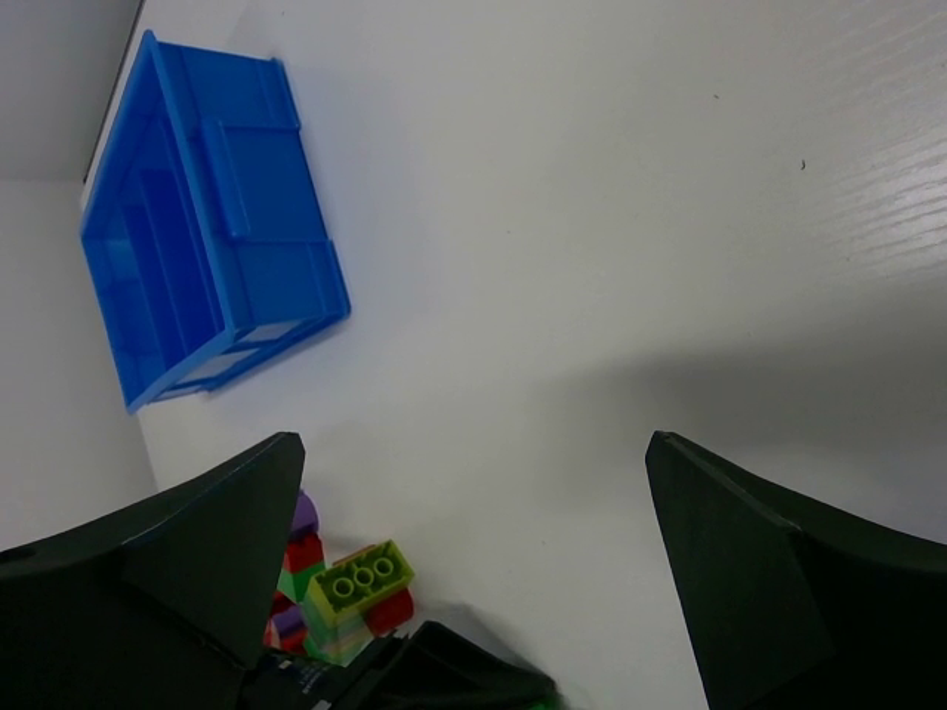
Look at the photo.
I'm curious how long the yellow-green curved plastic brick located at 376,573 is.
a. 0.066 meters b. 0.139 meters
a.
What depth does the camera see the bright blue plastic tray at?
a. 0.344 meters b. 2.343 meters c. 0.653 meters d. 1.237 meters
a.
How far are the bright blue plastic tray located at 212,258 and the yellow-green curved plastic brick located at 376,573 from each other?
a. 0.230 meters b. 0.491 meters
a.
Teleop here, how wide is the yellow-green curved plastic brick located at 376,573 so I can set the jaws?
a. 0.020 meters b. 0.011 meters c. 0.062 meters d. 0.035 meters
d.
